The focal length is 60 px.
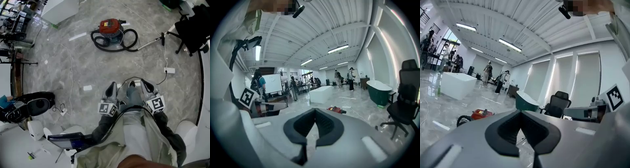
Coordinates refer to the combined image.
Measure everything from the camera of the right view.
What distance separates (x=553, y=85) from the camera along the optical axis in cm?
234.1

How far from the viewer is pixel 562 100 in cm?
145.6

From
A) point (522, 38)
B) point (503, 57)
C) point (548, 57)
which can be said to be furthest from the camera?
point (503, 57)

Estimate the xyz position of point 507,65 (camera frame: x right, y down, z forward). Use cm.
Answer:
(-152.4, -162.8, 527.9)

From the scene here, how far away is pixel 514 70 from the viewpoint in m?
5.744

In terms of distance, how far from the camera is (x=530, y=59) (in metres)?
3.797

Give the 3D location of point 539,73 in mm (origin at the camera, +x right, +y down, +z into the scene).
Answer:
(769, -534, 3192)

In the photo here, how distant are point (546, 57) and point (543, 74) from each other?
85.0cm

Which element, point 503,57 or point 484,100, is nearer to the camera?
point 484,100

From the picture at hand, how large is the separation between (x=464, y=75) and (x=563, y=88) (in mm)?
3718

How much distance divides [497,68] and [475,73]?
1.897 m

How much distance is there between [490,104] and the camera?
1886mm

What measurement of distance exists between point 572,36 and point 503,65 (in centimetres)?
515.1

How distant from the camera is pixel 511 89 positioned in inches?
164.86

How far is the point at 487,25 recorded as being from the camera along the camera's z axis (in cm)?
180.3

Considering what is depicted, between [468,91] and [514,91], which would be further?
[514,91]

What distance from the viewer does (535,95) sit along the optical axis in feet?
9.834

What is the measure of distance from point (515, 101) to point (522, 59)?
3.282 metres

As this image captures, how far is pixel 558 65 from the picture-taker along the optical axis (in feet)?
7.648

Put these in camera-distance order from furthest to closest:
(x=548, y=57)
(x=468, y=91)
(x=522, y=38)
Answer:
1. (x=548, y=57)
2. (x=522, y=38)
3. (x=468, y=91)

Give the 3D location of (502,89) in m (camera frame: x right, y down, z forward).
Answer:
(-2.085, 0.555, 5.555)

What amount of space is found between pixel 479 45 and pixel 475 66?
1690 millimetres
